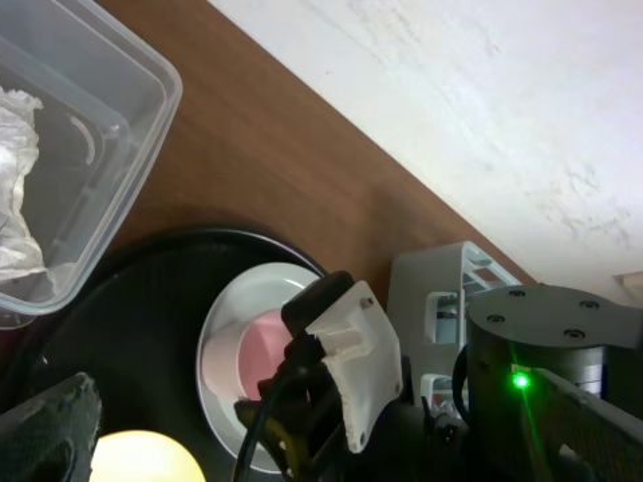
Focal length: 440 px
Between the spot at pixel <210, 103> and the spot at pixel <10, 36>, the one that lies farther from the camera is the spot at pixel <210, 103>.
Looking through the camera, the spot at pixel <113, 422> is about 0.312 metres away.
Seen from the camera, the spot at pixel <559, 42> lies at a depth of 0.454 metres.
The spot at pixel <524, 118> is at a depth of 0.549 metres.
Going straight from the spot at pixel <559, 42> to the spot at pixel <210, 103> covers 0.368 metres.
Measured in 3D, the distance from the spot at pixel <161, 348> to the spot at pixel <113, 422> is 0.063 metres.
